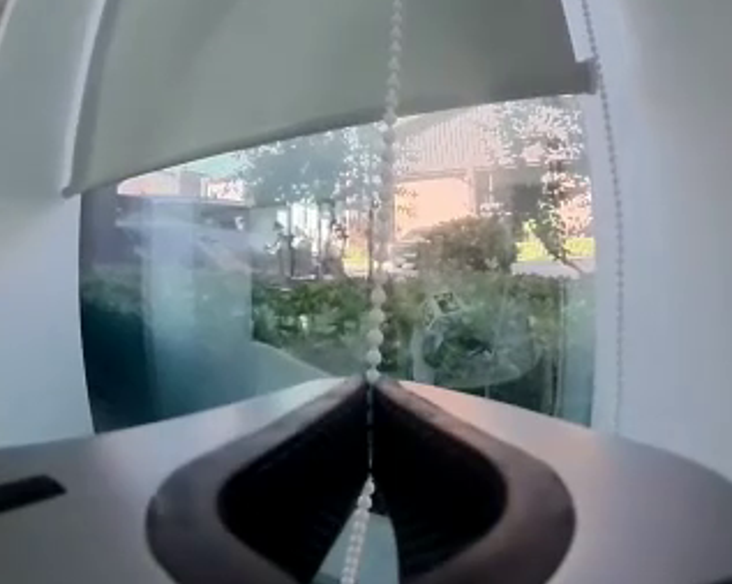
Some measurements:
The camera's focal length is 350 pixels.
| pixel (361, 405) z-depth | 4 inches |
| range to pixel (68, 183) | 20 inches |
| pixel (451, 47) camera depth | 8 inches |
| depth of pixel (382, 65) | 9 inches |
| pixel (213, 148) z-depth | 13 inches |
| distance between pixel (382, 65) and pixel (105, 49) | 22 inches |
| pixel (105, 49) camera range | 17 inches |
